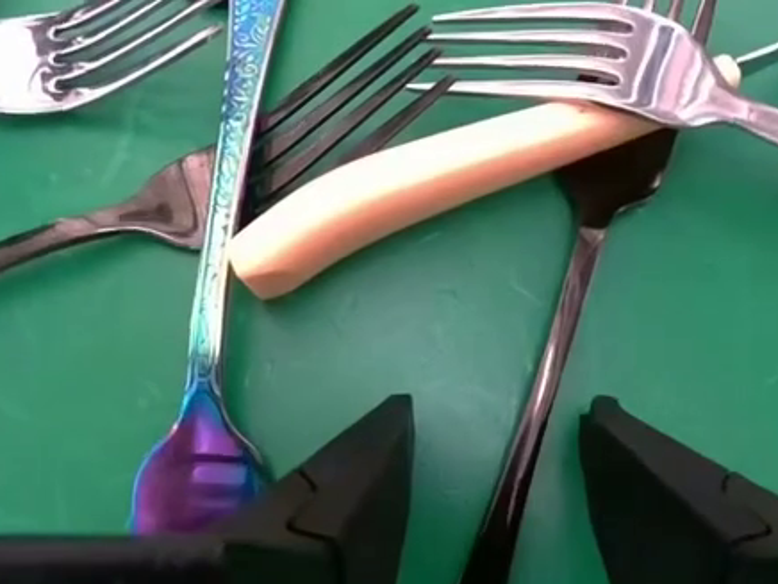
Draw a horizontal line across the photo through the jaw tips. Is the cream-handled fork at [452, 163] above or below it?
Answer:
above
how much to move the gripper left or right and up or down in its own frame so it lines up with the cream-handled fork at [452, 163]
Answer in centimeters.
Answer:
left: 0.8 centimeters / up: 4.5 centimeters
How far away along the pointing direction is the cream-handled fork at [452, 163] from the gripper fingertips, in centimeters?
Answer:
1.5 centimeters
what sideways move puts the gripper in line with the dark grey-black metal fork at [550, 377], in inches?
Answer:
right: 0.4 inches
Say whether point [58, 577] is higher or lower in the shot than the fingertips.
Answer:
lower
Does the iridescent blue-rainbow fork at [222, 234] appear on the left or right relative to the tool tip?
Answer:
left
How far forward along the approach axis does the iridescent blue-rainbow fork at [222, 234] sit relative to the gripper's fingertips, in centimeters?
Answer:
1.6 centimeters
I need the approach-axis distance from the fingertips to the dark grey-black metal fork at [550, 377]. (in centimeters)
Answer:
0.6 centimeters
